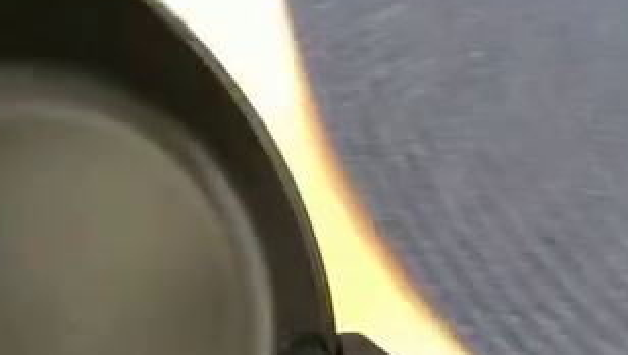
**How distant is the point at (x=23, y=278) from the point at (x=47, y=249)? [centimetres] Just the number.**
0.9

**What's the depth of the point at (x=331, y=13) in this frame? [centimetres] Just the number.**
17.0

**If I'm looking through this camera, how far away is the point at (x=529, y=251)? [centimetres] Just the number.**
15.8

**How far off is the point at (x=7, y=45) from whoever took this picture? [centimetres] Just the number.**
14.3

